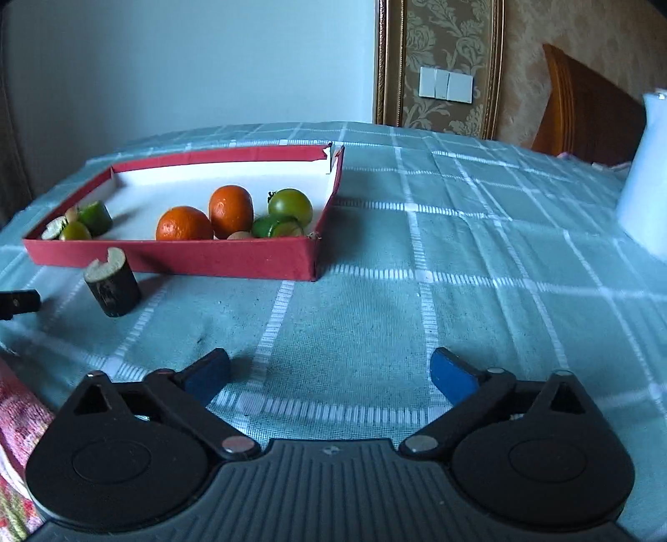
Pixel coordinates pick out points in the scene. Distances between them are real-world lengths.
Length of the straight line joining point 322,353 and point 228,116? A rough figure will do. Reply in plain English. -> The 3D distance between point 322,353 and point 228,116 comes to 84 centimetres.
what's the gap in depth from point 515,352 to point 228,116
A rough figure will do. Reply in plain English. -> Subtracting the depth of point 515,352 from that of point 228,116 gives 61 centimetres.
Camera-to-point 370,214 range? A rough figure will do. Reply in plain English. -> Along the camera's viewing axis, point 370,214 is 28 centimetres out.
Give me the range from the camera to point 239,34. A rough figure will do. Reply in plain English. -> From where the picture was taken, point 239,34 is about 63 centimetres away.
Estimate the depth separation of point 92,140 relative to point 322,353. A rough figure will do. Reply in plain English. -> The depth of point 92,140 exceeds that of point 322,353 by 54 centimetres.
